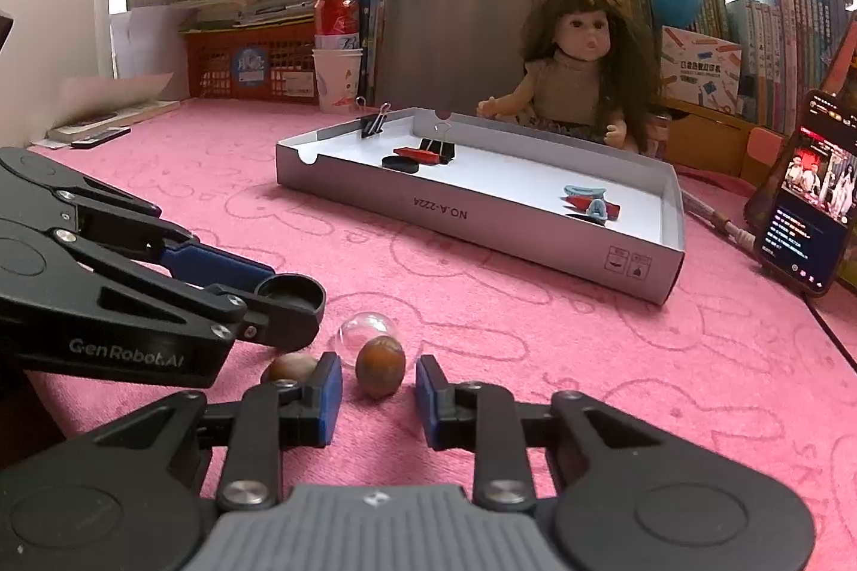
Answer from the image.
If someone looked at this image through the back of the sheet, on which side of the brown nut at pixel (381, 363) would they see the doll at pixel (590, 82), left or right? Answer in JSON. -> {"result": "left"}
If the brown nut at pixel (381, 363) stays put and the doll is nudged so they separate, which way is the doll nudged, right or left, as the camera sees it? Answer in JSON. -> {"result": "right"}
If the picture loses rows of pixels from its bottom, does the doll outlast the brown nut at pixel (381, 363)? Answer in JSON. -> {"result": "yes"}
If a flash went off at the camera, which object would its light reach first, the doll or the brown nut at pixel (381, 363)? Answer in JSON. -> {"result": "the brown nut"}
